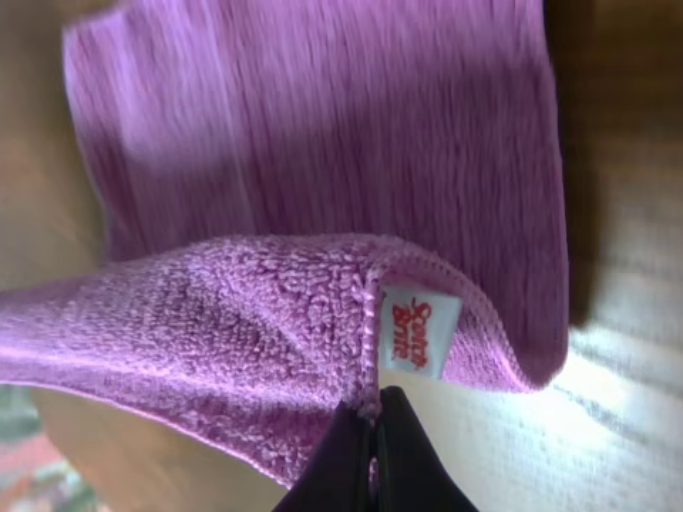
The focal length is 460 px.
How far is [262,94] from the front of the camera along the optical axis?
0.180 m

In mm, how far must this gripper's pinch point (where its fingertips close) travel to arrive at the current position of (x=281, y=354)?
44

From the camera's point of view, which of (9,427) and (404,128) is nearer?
(404,128)

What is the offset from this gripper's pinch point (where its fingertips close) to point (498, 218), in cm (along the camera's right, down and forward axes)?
(4.1, -4.5, 3.8)

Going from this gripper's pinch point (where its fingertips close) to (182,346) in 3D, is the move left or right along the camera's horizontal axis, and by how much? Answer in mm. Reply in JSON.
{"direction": "left", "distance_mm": 57}

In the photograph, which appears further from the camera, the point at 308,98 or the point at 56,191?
the point at 56,191

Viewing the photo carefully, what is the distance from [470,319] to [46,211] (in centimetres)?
41.9

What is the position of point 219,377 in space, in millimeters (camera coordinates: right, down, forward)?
(-39, 39, 151)

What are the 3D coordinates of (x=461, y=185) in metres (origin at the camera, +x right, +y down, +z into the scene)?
(0.036, -0.021, 0.137)

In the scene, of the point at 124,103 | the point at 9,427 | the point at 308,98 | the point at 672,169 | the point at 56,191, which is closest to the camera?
the point at 672,169

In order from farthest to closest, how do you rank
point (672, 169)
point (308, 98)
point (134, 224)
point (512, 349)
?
point (134, 224)
point (308, 98)
point (512, 349)
point (672, 169)

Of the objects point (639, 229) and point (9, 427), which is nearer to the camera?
point (639, 229)

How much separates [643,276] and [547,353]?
0.035 metres

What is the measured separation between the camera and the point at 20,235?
497 millimetres

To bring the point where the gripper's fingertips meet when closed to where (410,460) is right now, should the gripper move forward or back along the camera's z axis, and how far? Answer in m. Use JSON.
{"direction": "back", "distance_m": 0.032}

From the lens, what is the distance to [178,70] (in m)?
0.211

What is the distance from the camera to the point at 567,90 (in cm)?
11.3

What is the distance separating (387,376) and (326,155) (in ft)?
0.302

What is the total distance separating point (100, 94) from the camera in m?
0.262

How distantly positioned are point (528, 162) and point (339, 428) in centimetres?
8.9

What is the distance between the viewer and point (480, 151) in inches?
5.13

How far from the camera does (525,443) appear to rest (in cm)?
15.7

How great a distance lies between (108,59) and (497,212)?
221mm

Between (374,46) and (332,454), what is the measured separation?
0.393 ft

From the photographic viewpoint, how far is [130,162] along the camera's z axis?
269mm

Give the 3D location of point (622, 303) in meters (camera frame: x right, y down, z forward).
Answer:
(0.077, 0.013, 0.121)

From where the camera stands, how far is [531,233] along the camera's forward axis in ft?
0.421
